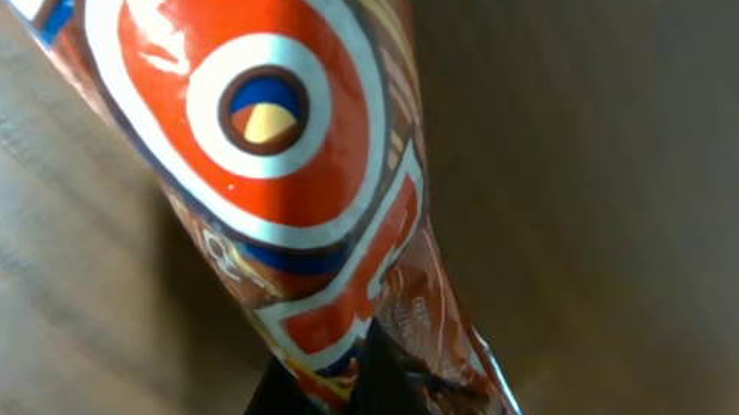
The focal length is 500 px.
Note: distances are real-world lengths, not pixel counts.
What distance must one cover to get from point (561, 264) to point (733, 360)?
9.3 centimetres

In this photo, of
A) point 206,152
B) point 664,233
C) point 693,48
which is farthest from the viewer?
point 664,233

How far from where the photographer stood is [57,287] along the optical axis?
0.246 feet

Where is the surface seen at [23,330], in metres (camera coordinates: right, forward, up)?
(-0.056, 0.075, -0.020)

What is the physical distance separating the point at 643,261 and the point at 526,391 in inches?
1.73

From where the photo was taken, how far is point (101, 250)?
2.98 inches

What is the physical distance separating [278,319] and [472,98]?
54 millimetres

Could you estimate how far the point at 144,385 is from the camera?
0.088 m

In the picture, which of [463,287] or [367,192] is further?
[463,287]

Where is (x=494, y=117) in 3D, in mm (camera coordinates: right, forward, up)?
(23, 96, 17)

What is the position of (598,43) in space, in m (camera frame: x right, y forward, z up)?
(0.044, 0.099, 0.032)

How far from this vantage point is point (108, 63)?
0.165 ft

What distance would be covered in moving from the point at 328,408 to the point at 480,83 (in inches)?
2.40

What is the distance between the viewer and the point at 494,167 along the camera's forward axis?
10.1 centimetres

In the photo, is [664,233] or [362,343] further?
[664,233]

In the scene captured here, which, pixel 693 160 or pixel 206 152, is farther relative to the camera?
pixel 693 160

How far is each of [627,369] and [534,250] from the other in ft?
0.200

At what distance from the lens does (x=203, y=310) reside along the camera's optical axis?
0.087 metres

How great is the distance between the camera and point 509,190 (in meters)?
0.105

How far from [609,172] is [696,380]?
93mm

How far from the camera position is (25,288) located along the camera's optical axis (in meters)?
0.073

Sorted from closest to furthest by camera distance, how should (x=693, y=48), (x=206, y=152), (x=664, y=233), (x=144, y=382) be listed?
1. (x=206, y=152)
2. (x=144, y=382)
3. (x=693, y=48)
4. (x=664, y=233)

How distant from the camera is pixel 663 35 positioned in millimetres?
105
